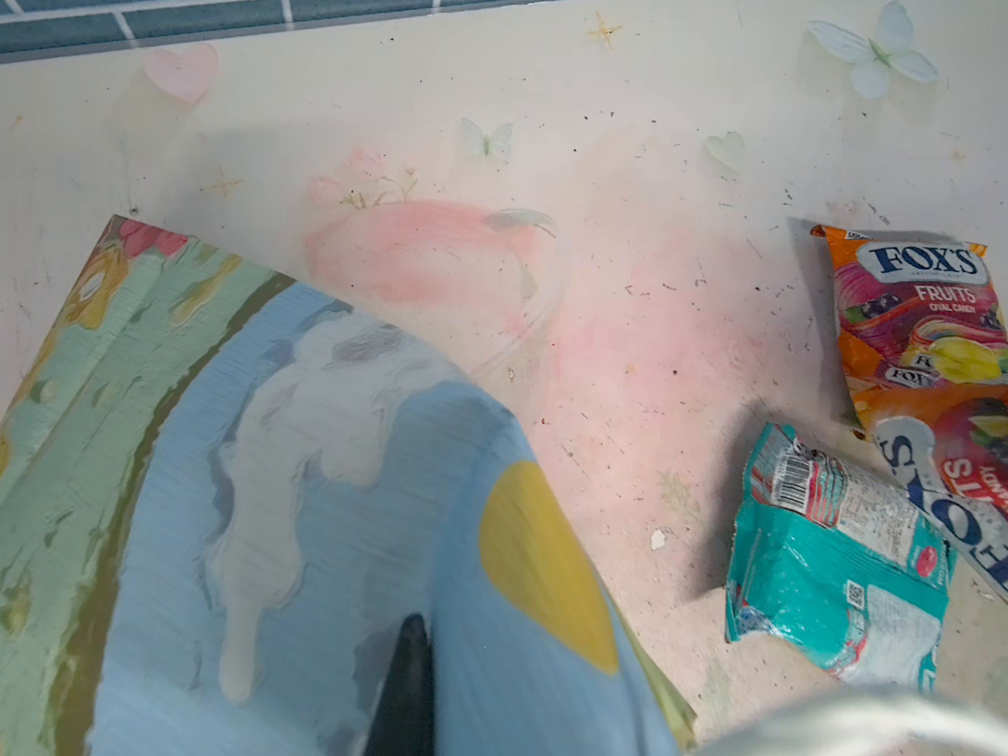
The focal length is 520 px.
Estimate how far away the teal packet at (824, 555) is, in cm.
33.6
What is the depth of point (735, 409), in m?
0.36
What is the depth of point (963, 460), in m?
0.26
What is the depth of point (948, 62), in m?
0.46
